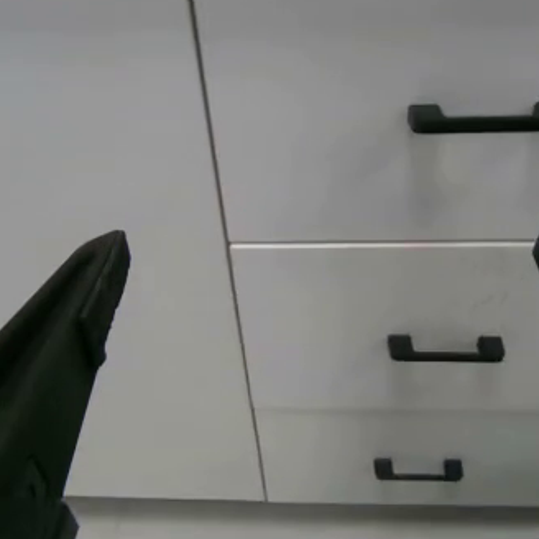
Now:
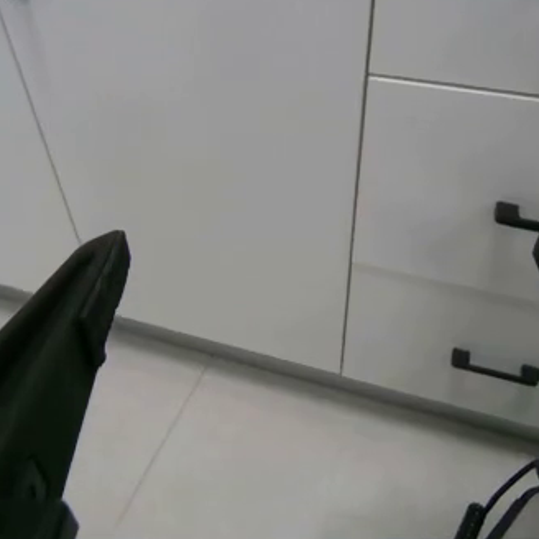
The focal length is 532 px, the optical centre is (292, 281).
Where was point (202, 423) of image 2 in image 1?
out of view
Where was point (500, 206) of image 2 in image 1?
[392, 339]
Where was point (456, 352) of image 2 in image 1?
[377, 462]
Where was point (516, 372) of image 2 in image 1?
[439, 470]
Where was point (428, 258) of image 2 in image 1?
[331, 392]
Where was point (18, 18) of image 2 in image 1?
out of view
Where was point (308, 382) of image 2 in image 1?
[235, 505]
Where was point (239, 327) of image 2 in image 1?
[148, 481]
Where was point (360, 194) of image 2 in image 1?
[247, 348]
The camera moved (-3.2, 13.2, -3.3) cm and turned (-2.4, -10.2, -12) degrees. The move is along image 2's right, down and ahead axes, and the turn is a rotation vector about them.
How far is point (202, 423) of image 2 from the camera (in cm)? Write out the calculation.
In image 1: out of view, so can't triangulate
Estimated depth ≈ 81.3 cm
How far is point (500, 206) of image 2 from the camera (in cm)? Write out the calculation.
In image 1: (392, 339)
Lens distortion: small
Corrected for the turn = (392, 339) rotated by (2.4, 10.2, 12) degrees = (480, 349)
Parallax in y = 349 − 206 = 143 px
Pixels from centre = 349 − 281 = 68 px
Depth = (focal length × move down − pixels from centre × move ahead) ÷ parallax = (532 × 13.2 − 68 × (-3.3)) ÷ 143 = (7022.4 − (-224.4)) ÷ 143 = 7246.8 ÷ 143 = 50.7 cm
